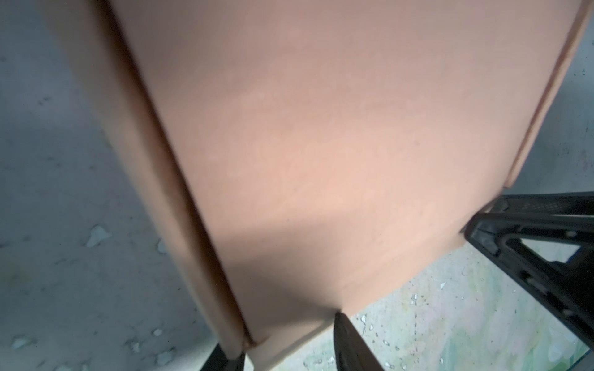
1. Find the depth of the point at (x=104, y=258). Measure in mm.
83 millimetres
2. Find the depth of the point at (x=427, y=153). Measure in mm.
60 millimetres
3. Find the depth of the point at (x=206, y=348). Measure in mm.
100 millimetres
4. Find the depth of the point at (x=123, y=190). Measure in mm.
83 millimetres
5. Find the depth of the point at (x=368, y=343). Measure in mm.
140 millimetres
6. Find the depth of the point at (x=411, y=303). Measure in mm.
153 millimetres
